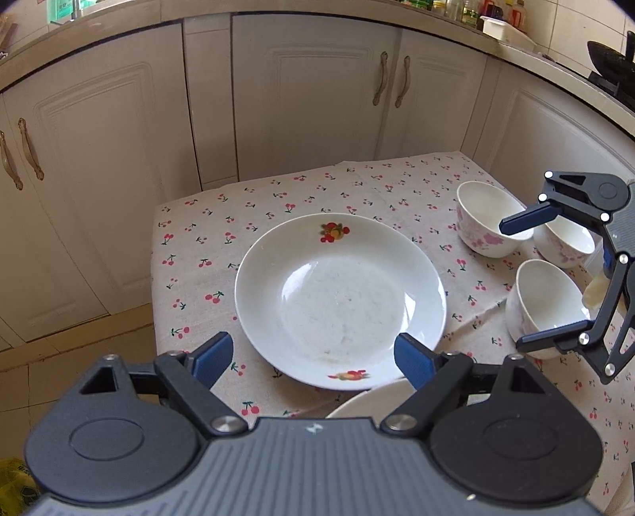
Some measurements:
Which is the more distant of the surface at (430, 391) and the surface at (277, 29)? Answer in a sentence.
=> Measured from the camera, the farther of the surface at (430, 391) and the surface at (277, 29) is the surface at (277, 29).
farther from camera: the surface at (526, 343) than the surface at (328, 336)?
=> no
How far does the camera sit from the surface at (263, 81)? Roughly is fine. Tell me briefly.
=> The surface at (263, 81) is at a depth of 50 centimeters.
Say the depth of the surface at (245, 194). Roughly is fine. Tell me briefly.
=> The depth of the surface at (245, 194) is 37 centimeters.
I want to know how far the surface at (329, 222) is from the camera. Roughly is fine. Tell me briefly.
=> The depth of the surface at (329, 222) is 30 centimeters.
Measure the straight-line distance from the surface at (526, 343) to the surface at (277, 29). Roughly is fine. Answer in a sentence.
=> Measured point to point, the surface at (526, 343) and the surface at (277, 29) are 60 centimeters apart.
